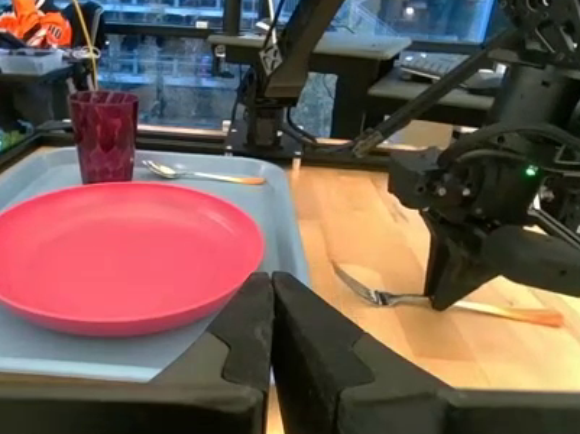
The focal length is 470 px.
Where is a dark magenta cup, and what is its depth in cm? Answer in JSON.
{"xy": [106, 110], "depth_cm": 57.9}
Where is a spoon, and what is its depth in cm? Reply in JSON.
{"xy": [167, 171], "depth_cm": 68.4}
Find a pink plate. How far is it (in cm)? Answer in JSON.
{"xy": [122, 258], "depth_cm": 46.4}
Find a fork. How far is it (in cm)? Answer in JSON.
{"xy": [546, 317], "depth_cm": 41.6}
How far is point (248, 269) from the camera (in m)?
0.430
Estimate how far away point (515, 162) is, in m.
0.336
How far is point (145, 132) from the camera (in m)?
0.806
